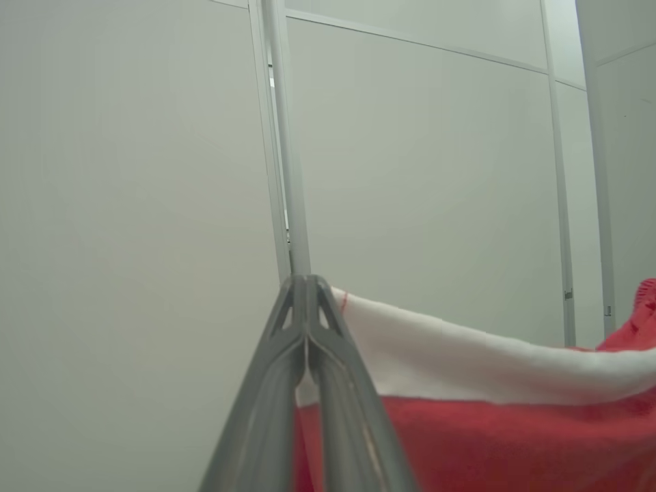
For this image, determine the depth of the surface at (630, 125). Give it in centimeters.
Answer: about 95.6 cm
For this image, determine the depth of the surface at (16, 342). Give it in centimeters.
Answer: about 44.8 cm
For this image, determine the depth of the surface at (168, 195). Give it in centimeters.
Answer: about 57.3 cm
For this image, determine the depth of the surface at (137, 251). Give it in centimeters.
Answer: about 54.2 cm
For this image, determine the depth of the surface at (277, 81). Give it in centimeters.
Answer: about 68.6 cm
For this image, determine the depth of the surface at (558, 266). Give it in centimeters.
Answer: about 117.0 cm
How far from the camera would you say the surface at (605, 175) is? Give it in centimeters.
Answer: about 102.5 cm
